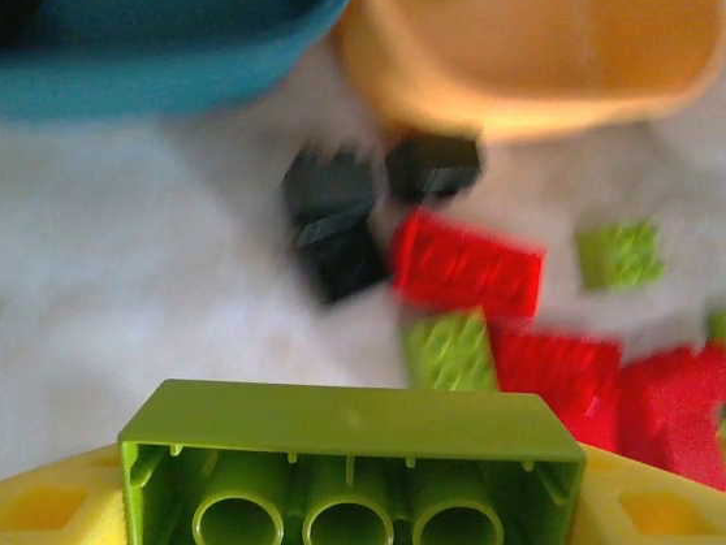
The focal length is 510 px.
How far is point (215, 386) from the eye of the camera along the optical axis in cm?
8.0

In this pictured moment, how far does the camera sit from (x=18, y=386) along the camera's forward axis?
0.177 metres

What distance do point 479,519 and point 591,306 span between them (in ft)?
0.683

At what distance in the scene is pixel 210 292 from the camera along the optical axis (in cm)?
20.2

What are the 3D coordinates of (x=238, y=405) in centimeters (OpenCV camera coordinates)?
(-1.9, 2.0, 7.6)

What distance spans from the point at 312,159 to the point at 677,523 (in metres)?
0.154

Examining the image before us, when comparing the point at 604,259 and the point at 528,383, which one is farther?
the point at 604,259

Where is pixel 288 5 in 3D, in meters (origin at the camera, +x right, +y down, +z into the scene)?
(-0.031, -0.112, 0.213)

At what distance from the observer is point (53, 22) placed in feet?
0.625

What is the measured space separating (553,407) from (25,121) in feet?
0.774

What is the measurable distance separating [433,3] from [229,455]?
0.238 m

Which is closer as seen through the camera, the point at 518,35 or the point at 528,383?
the point at 528,383

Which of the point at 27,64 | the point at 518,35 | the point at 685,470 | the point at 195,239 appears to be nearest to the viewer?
the point at 27,64

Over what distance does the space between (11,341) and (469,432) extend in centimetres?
17.7

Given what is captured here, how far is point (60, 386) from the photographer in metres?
0.181

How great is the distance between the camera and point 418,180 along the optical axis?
0.668ft

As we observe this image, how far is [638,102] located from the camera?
0.645 ft

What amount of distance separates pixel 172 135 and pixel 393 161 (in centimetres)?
9.1

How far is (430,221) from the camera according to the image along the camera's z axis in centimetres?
21.2

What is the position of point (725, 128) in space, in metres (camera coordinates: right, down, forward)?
(0.170, -0.068, 0.245)

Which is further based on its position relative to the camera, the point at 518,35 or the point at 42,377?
the point at 518,35

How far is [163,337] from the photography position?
19.5 centimetres

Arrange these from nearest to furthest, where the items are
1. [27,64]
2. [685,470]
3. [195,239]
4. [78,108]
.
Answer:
[27,64]
[78,108]
[195,239]
[685,470]
